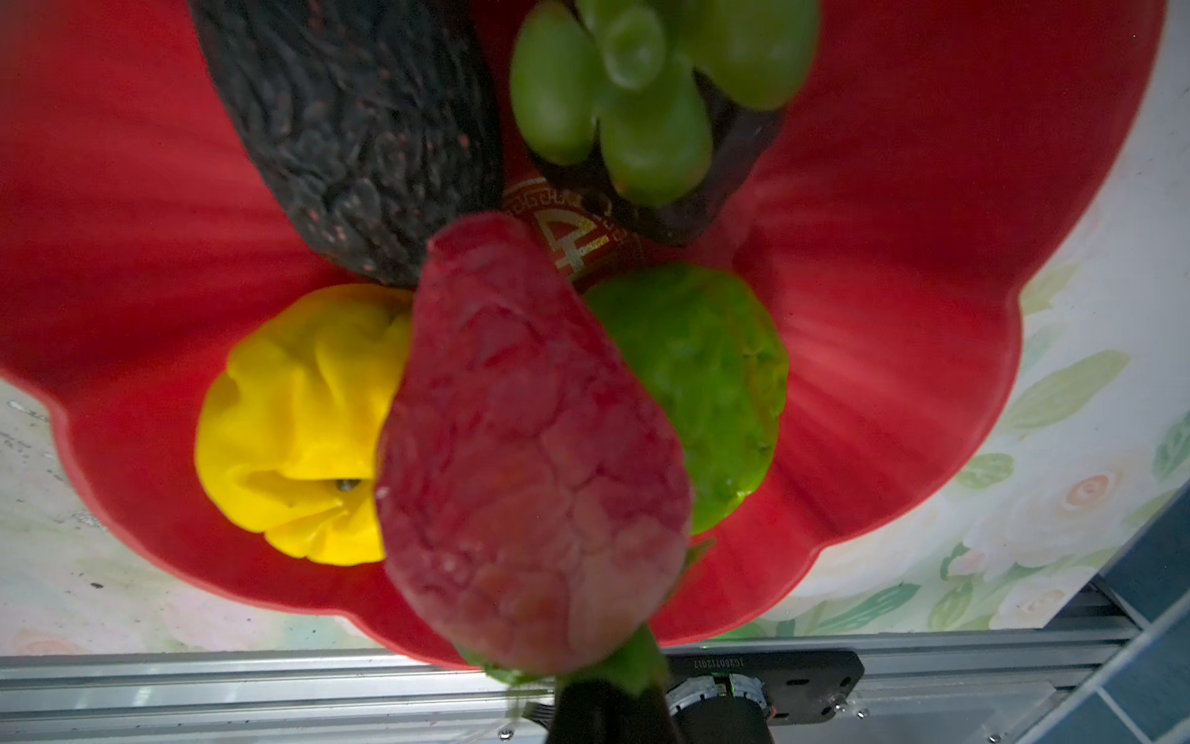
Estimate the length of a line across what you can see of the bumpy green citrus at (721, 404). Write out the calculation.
Actual size ≈ 6.0 cm
Opposite edges: (659, 267), (759, 485)
Size in pixels = √((759 - 659)² + (485 - 267)²) = 240 px
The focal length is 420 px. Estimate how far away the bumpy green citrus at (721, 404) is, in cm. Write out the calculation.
Depth = focal length × actual size / size in pixels = 420 × 6.0 / 240 = 10.5 cm
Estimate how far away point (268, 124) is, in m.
0.069
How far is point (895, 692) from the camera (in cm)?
29.8
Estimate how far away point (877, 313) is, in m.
0.127
